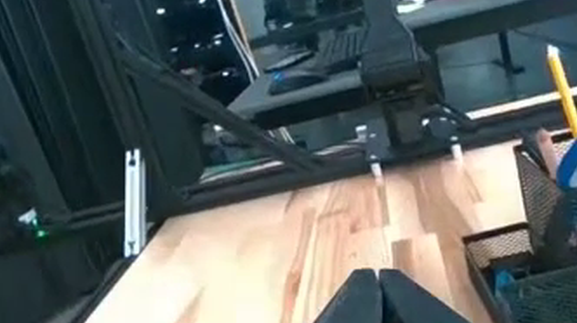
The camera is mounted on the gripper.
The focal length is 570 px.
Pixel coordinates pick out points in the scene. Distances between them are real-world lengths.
Determine the distance from the spot at (x=165, y=245) to the spot at (x=400, y=240).
My estimate is 31 cm.
The spot at (x=165, y=245) is how far from the camera?
I'd say 71 cm.
Less than 900 cm from the camera: is that where the spot at (x=153, y=6) is?
Yes
Depth comparison between the spot at (x=263, y=4) and the spot at (x=400, y=240): which is farther?
The spot at (x=263, y=4) is farther.
Camera-to-spot at (x=73, y=261) range?
I'd say 264 cm.
Camera-to-spot at (x=35, y=320) range?
That's 247 cm.
